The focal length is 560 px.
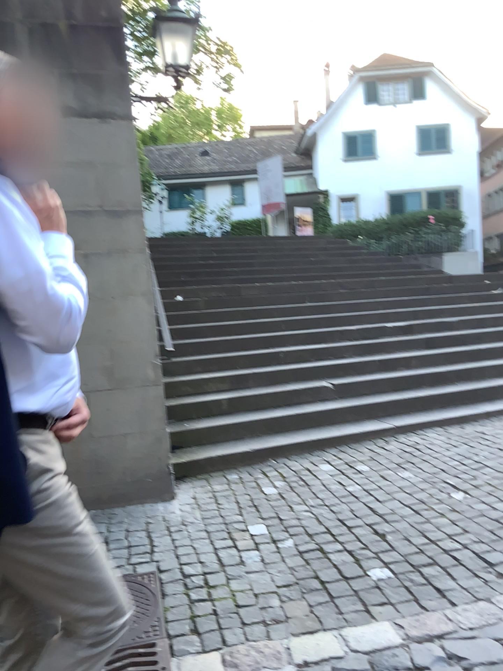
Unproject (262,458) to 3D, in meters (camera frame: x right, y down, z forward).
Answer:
(0.09, 1.01, 4.31)

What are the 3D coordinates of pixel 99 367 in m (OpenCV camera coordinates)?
(-0.97, 0.25, 3.57)

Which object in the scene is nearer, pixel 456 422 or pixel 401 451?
pixel 401 451

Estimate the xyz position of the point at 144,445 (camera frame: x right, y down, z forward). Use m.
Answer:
(-0.69, 0.76, 3.61)

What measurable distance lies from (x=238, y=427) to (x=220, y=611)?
2.32 meters

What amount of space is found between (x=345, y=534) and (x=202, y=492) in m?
1.10

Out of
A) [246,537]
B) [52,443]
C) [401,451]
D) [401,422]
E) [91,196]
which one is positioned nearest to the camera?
[52,443]

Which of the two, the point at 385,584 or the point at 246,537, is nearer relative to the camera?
the point at 385,584

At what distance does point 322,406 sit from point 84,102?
3.10m

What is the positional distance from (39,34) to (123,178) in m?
1.02

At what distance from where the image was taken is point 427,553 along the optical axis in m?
2.75

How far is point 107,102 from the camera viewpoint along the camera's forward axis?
11.6 ft

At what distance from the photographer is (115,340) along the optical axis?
3.57 metres

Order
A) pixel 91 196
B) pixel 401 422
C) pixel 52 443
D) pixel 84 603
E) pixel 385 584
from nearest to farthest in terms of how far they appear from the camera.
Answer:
pixel 84 603 < pixel 52 443 < pixel 385 584 < pixel 91 196 < pixel 401 422

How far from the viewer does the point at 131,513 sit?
3.43m

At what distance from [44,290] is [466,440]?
159 inches

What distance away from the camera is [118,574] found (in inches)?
105

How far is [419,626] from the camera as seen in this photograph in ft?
7.25

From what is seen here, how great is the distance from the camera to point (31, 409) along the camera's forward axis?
45.4 inches

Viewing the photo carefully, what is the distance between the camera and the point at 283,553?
2836 millimetres

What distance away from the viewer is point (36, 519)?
1.14 m

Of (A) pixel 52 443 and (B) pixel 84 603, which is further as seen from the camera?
(A) pixel 52 443

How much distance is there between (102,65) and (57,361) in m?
2.92
